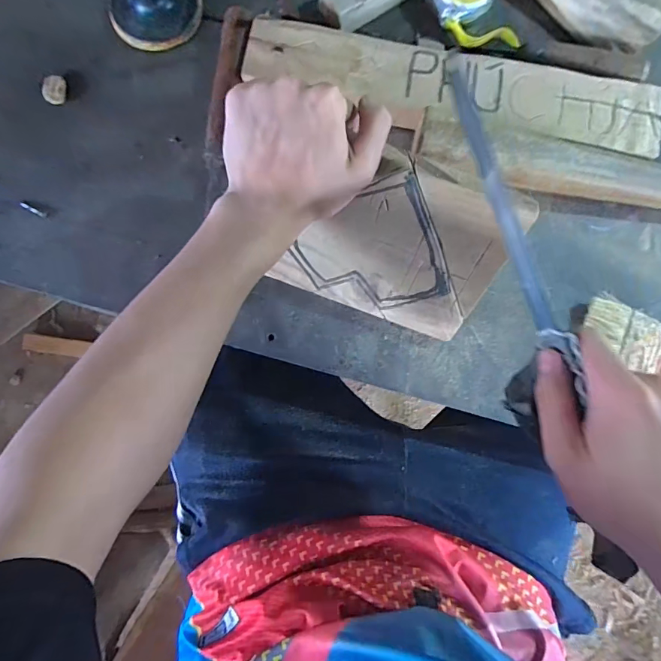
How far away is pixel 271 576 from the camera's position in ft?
1.187

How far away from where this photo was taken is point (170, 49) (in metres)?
0.430

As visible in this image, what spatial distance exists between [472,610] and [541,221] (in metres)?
0.362

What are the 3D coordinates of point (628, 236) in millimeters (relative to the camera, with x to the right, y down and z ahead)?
(297, -93, 420)

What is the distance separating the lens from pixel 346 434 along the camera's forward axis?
0.448m

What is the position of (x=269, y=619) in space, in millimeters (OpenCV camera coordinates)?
(-49, 233, 339)

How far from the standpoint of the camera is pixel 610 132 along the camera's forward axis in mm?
394

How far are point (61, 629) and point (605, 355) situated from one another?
0.996ft

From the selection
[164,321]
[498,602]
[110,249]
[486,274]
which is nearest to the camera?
[164,321]

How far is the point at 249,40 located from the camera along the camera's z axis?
1.295 ft

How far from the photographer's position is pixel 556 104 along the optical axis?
39.8 centimetres

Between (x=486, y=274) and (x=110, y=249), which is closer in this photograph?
(x=486, y=274)

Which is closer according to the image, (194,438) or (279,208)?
(279,208)

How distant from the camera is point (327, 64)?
1.299ft

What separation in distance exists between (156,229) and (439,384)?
12.50 inches

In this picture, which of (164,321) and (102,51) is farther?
(102,51)

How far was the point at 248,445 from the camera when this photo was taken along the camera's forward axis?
16.62 inches

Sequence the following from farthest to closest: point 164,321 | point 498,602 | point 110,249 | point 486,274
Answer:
point 110,249 → point 498,602 → point 486,274 → point 164,321

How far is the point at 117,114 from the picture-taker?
0.426 metres

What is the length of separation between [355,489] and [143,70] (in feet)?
1.566

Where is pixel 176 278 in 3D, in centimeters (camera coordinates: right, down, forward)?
(-9.7, -3.3, 26.7)

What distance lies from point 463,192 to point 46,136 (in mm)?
403

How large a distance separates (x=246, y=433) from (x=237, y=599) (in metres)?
0.142
